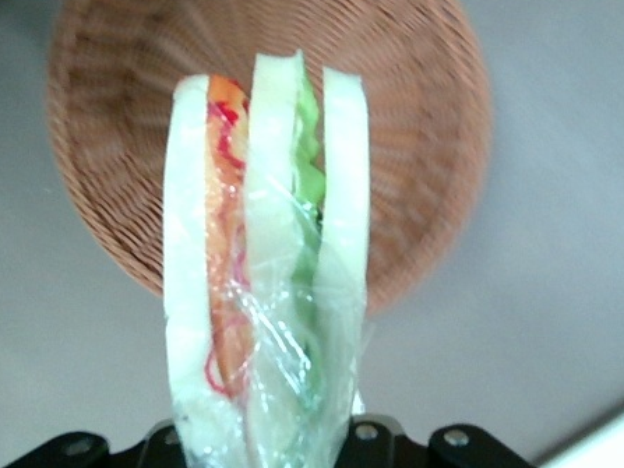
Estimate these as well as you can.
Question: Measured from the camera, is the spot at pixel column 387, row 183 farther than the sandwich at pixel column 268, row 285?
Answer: yep

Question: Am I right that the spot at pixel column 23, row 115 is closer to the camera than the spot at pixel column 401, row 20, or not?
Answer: nope

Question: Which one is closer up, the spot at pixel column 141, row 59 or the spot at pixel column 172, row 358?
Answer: the spot at pixel column 172, row 358

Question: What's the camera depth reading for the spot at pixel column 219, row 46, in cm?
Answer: 37.9 cm

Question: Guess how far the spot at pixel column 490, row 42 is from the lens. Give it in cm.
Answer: 36.0 cm

